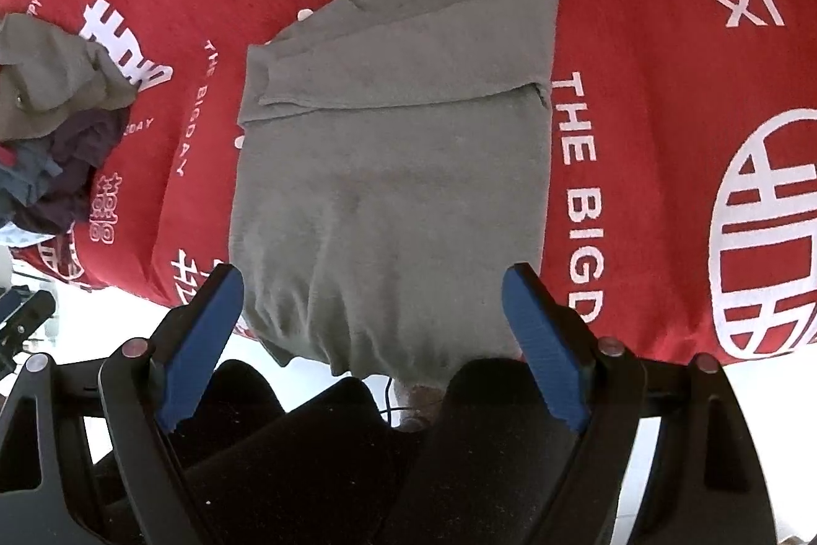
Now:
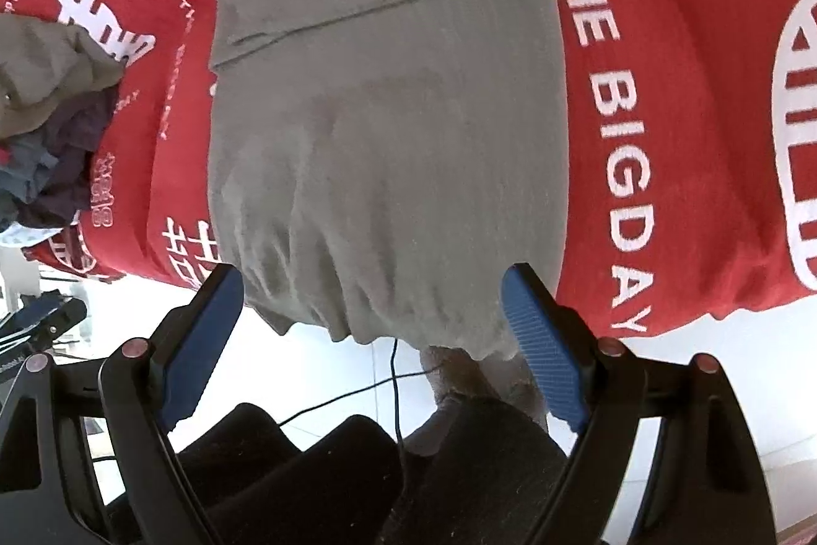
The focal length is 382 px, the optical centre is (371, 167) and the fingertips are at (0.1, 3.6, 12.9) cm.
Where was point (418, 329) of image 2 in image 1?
[409, 370]
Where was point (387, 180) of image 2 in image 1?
[399, 254]
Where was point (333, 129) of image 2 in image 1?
[357, 207]
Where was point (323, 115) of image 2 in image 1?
[347, 192]
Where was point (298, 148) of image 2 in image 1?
[322, 216]
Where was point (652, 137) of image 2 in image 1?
[609, 241]
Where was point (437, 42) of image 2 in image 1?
[451, 147]
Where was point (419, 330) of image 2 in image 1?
[411, 371]
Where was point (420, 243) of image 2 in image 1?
[420, 305]
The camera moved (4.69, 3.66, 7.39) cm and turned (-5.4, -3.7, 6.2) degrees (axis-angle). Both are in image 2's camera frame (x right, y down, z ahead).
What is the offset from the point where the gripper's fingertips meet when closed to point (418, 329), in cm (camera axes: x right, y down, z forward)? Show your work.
In image 1: (409, 370)
Lens distortion: too large to triangulate
Depth ~ 31.7 cm
Right of the camera ~ 4.2 cm
Down from the camera ~ 14.4 cm
Offset = (right, down, depth) - fingertips = (4.2, 14.4, 31.7) - (0.1, 3.6, 12.9) = (4.1, 10.8, 18.8) cm
Would the fingertips close on that exact spot? no
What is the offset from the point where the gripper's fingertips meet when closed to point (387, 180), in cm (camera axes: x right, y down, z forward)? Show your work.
In image 1: (399, 254)
Lens distortion: small
Without the rotation = (399, 254) rotated by (5.4, 3.7, -6.2) degrees = (431, 213)
Disparity in x = 431 - 387 = 44 px
Pixels from centre = 431 - 371 = 60 px
Depth = (focal length * move right - pixels from centre * move ahead) / disparity = (382 * 4.69 - 60 * 7.39) / 44 = (1791.58 - 443.4) / 44 = 1348.18 / 44 = 30.6 cm
Right of the camera = (x - centre x) * depth / focal length = (387 - 371) * 30.6 / 382 = 1.3 cm
Down from the camera = (y - centre y) * depth / focal length = (180 - 167) * 30.6 / 382 = 1.0 cm
Offset = (right, down, depth) - fingertips = (1.3, 1.0, 30.6) - (0.1, 3.6, 12.9) = (1.2, -2.6, 17.7) cm
Would the fingertips close on that exact spot? no
